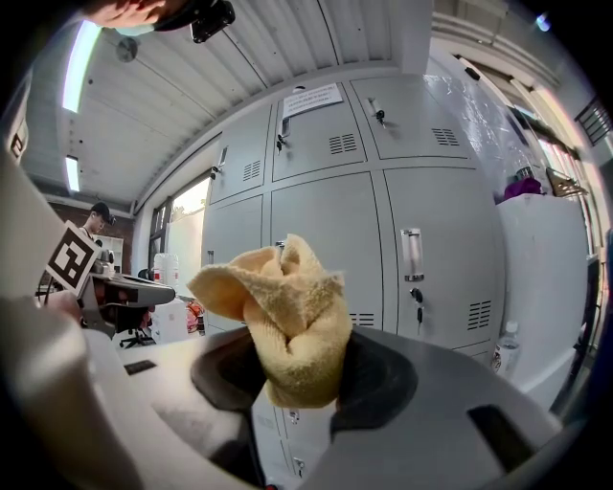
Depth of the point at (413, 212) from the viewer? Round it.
The distance between the lens and the point at (413, 212) is 26 cm.

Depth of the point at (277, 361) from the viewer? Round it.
The distance between the lens and the point at (277, 361) is 6 cm.

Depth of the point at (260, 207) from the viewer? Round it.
The distance between the lens and the point at (260, 207) is 39 cm.

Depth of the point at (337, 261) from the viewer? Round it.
The distance between the lens and the point at (337, 261) is 31 cm.

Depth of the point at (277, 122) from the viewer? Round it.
The distance between the lens and the point at (277, 122) is 42 cm.

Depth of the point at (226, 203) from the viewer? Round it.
The distance between the lens and the point at (226, 203) is 44 cm.

